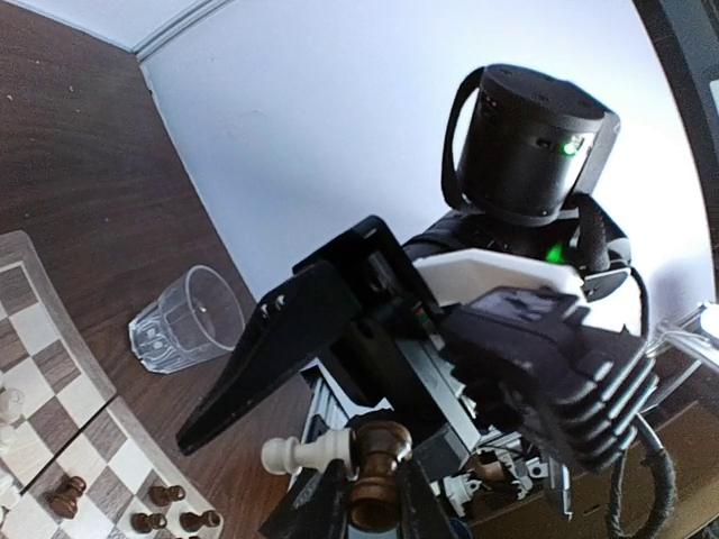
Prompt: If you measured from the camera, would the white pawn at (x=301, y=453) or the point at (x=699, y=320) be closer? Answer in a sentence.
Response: The closer one is the white pawn at (x=301, y=453).

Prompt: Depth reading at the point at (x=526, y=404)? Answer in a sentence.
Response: It's roughly 8.0 centimetres from the lens.

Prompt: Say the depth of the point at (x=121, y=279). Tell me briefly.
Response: About 32.4 centimetres.

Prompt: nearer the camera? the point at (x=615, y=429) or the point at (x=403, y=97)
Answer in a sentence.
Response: The point at (x=615, y=429) is nearer the lens.

